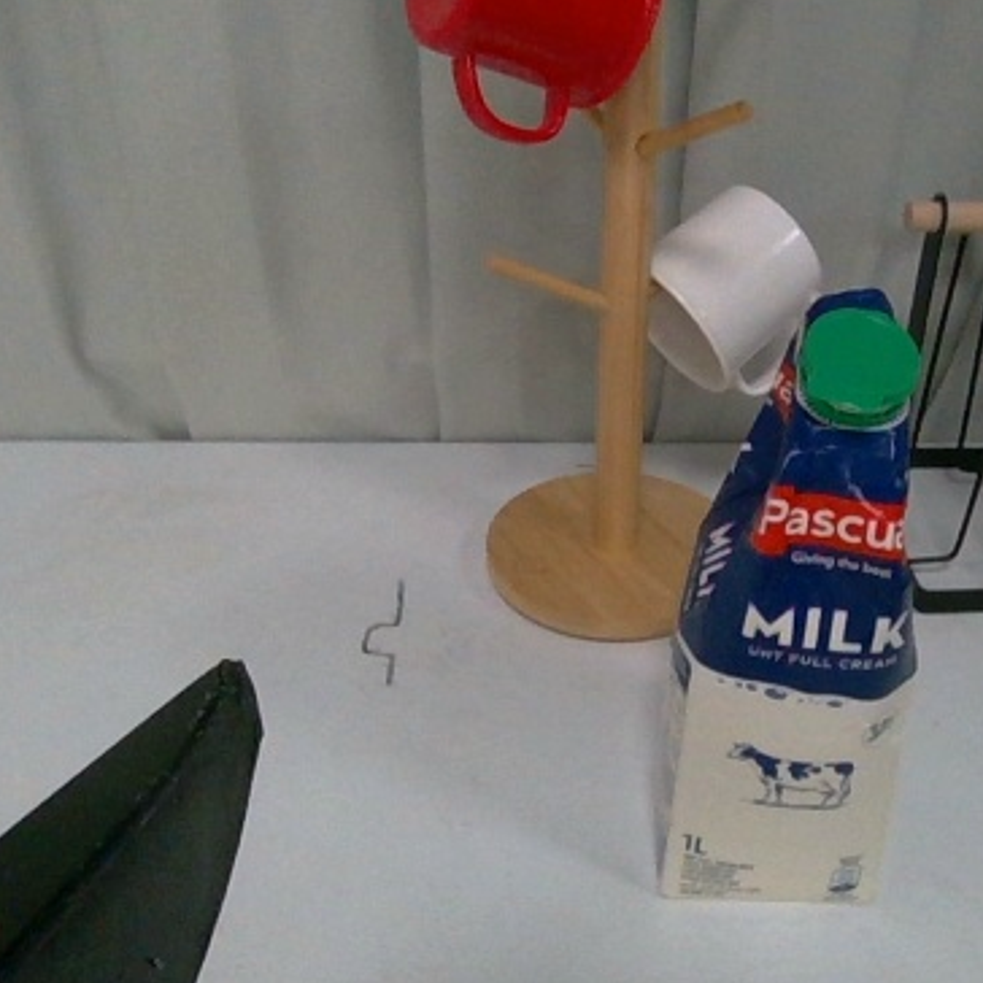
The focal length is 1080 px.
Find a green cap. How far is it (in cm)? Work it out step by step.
Location: (860, 363)
Endpoints: (798, 367), (919, 367)
Span in the image = 919 - 798 = 121 px
Physical span: about 3.0 cm
Distance = focal length * physical span / span in the image = 1080 * 3.0 / 121 = 26.8 cm
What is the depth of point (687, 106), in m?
0.501
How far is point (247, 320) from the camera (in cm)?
56.1
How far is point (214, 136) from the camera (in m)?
0.496
